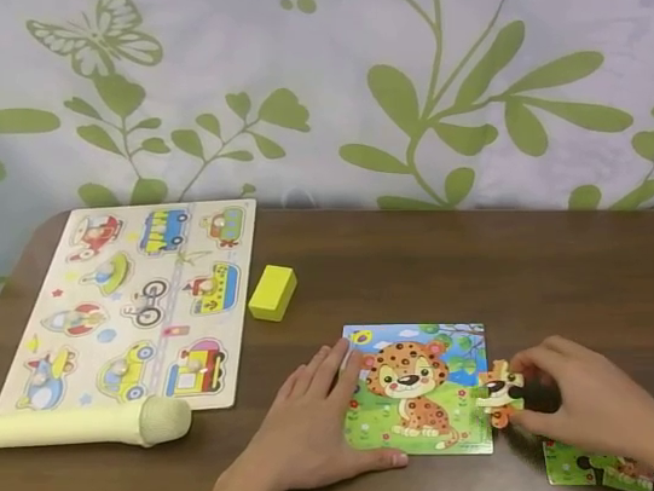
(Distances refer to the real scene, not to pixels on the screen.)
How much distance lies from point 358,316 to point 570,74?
34.9 centimetres

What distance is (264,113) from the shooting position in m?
0.644

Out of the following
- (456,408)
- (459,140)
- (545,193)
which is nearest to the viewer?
(456,408)

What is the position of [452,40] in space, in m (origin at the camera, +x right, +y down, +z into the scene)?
(0.112, -0.202, 0.504)

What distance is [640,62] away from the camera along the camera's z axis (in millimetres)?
501

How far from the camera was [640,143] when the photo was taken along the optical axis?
0.580 m

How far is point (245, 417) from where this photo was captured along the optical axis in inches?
22.12

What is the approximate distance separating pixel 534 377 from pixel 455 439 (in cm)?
9.7

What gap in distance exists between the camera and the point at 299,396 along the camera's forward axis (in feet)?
1.760

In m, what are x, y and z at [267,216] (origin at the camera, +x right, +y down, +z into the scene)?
(-0.071, -0.040, 0.740)

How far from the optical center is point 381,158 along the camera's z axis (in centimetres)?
65.1

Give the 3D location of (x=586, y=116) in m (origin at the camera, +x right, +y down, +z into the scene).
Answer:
(0.269, -0.151, 0.564)

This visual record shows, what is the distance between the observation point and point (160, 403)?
20.75 inches

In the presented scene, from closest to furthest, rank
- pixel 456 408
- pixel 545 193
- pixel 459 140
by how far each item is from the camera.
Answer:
pixel 456 408 → pixel 459 140 → pixel 545 193

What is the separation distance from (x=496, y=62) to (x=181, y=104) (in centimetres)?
33.0

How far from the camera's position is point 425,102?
22.36 inches

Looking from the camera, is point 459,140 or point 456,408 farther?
point 459,140

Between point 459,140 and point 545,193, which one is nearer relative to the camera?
point 459,140

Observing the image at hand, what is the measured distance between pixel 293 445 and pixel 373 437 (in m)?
0.087

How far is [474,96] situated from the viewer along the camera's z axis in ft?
1.821

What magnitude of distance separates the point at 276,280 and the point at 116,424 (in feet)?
0.691

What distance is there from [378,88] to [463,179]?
157 mm
